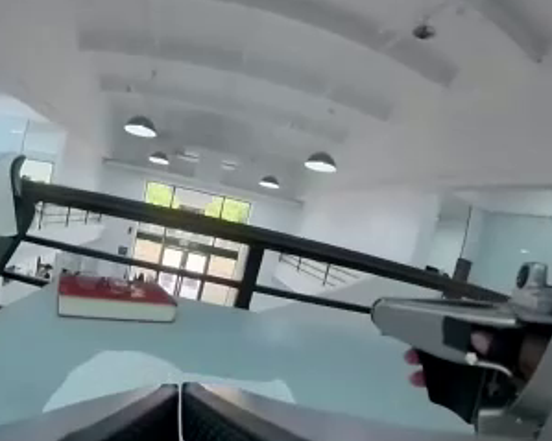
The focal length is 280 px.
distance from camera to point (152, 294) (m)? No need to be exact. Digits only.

0.6

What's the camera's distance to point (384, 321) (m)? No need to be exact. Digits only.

0.2

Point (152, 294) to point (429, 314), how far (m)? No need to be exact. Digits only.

0.6

